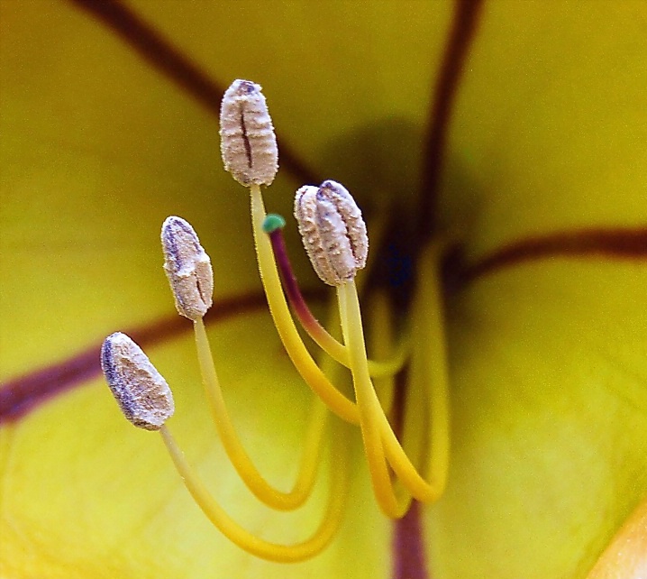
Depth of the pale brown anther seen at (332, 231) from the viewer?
13.5 cm
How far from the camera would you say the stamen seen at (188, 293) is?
14.2 cm
